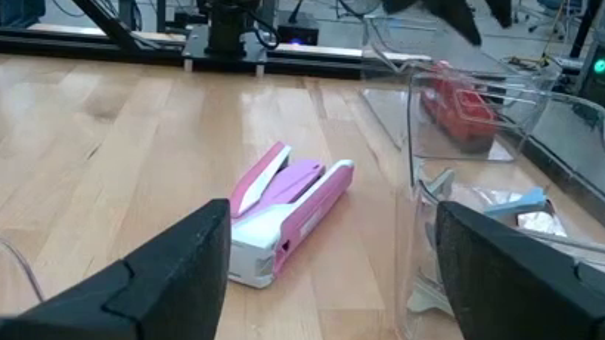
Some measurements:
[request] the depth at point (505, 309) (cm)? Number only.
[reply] 8
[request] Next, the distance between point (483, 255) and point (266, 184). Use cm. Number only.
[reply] 30
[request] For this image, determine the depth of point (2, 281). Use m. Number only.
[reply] 0.30
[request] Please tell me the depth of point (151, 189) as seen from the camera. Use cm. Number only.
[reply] 41
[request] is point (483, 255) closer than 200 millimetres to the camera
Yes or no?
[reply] yes
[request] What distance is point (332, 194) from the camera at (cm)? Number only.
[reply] 41
